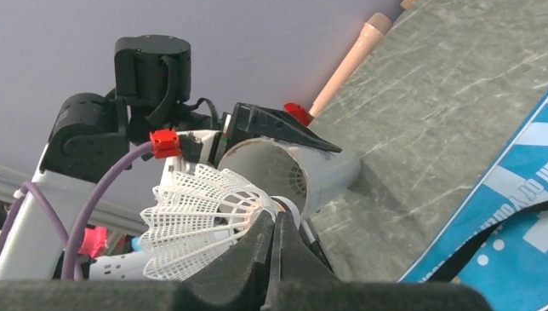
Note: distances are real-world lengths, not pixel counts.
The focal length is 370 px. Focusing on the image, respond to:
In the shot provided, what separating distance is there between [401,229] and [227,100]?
41.4 cm

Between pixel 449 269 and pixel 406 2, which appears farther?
pixel 406 2

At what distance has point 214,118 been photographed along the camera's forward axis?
36.1 cm

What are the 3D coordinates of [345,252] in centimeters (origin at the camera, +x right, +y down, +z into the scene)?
(11.1, 15.1, 56.6)

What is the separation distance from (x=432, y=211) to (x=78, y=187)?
0.423 metres

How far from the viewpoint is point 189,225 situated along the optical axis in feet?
0.547

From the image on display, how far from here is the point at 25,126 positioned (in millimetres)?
654

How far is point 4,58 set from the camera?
58.8 cm

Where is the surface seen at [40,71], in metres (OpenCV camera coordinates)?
(-0.376, -0.134, 0.613)

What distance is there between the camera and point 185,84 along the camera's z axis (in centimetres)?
35.8

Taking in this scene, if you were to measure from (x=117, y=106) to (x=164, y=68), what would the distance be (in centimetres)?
5.8

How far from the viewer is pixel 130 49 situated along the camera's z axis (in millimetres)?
323

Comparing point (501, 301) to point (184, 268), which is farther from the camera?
point (501, 301)

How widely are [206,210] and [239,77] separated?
0.579 m

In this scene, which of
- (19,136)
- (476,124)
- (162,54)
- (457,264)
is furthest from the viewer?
(19,136)

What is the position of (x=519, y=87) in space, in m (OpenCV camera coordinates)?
(0.315, -0.087, 0.459)

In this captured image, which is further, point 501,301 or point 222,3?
point 222,3

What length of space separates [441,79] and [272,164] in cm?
39.2

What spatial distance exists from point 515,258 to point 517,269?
0.012 metres

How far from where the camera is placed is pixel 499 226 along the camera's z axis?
0.398 meters

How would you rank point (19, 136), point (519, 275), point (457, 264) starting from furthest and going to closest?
point (19, 136) > point (457, 264) > point (519, 275)

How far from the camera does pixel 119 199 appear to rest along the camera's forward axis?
0.786 metres

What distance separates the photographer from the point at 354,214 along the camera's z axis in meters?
0.582
